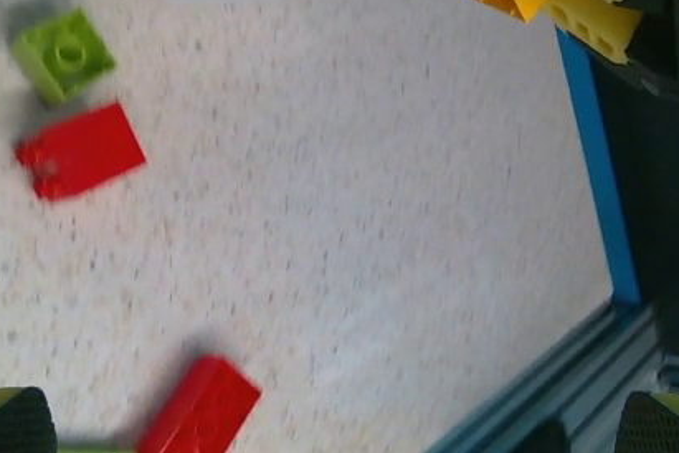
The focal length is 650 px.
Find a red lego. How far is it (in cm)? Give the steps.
Pixel: (184, 445)
Opposite edges: (168, 405), (229, 447)
Span in the image = √((229 - 168)² + (447 - 405)²) = 74 px
Physical span ≈ 3.6 cm
Depth = focal length · physical span / span in the image = 650 · 3.6 / 74 = 31.6 cm
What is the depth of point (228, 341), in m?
0.34
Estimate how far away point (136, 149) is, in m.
0.29
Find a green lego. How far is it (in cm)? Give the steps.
Pixel: (63, 55)
Opposite edges: (28, 77), (96, 33)
Span in the image = √((96 - 28)² + (77 - 33)²) = 81 px
Physical span ≈ 3.6 cm
Depth = focal length · physical span / span in the image = 650 · 3.6 / 81 = 28.9 cm
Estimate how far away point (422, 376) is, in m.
0.44
